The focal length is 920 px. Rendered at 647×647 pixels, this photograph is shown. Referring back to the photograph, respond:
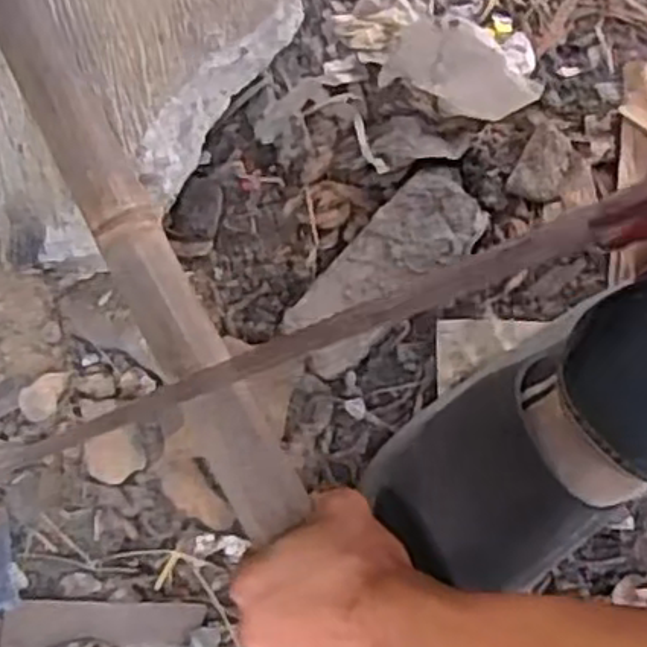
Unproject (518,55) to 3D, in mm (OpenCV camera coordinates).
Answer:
(140, -193, 653)

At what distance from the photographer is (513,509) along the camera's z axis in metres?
0.551

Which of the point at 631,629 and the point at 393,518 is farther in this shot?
the point at 393,518

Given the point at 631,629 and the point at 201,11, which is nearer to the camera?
the point at 631,629

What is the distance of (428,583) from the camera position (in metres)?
0.463

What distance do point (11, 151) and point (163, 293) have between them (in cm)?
15.4

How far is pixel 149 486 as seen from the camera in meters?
0.610

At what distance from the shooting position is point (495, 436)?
0.570m

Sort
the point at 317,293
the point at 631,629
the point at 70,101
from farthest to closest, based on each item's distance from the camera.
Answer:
the point at 317,293 > the point at 70,101 > the point at 631,629

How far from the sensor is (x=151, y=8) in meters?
0.585

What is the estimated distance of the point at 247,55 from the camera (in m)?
0.588

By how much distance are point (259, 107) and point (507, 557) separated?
0.333 m

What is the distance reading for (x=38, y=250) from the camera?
570 mm

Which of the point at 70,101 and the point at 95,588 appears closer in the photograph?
the point at 70,101

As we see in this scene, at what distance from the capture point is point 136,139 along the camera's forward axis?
0.579 metres

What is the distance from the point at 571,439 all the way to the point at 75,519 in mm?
317

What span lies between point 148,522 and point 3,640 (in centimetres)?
11.7

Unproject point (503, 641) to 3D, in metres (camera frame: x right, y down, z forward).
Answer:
(0.076, 0.135, 0.407)

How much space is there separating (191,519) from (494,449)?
0.656 ft

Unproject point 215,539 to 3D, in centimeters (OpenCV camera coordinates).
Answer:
(-7.0, 13.9, 60.7)

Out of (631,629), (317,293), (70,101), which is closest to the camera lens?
(631,629)

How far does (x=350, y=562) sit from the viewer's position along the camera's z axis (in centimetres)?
48.9

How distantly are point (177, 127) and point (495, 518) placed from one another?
31.5 cm
